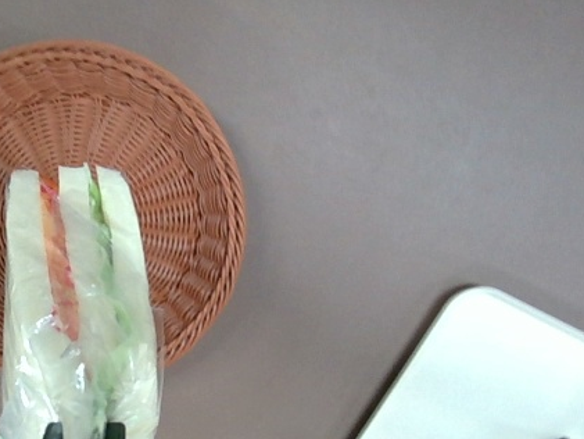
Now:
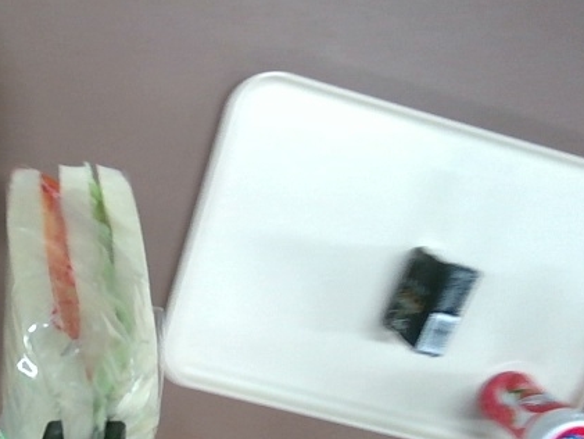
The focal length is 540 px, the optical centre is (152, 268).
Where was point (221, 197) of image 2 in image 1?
[416, 370]
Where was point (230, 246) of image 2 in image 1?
[413, 408]
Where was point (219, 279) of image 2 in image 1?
[396, 431]
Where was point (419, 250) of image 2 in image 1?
out of view
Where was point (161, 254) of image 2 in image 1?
[354, 403]
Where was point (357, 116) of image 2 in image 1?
[542, 330]
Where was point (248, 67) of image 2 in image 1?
[467, 277]
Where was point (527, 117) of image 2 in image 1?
out of view
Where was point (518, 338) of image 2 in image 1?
out of view
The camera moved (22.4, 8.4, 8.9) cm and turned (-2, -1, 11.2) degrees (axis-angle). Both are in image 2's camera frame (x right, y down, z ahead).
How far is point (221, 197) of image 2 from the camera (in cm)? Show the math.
Same point in image 1: (416, 370)
Lens distortion: small
With the camera's turn undone = (416, 370) rotated by (2, 1, -11.2) degrees = (440, 297)
Shift in x = 440 - 221 = 219 px
Pixels from centre = 440 - 152 = 288 px
Depth = (focal length · move right - pixels from centre · move ahead) / shift = (540 · 22.4 - 288 · 8.9) / 219 = (12096 - 2563.2) / 219 = 9532.8 / 219 = 43.5 cm
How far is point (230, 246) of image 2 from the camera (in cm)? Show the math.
Same point in image 1: (413, 408)
Lens distortion: small
With the camera's turn undone = (413, 408) rotated by (2, 1, -11.2) degrees = (443, 335)
Shift in x = 443 - 230 = 213 px
Pixels from centre = 443 - 152 = 291 px
Depth = (focal length · move right - pixels from centre · move ahead) / shift = (540 · 22.4 - 291 · 8.9) / 213 = (12096 - 2589.9) / 213 = 9506.1 / 213 = 44.6 cm
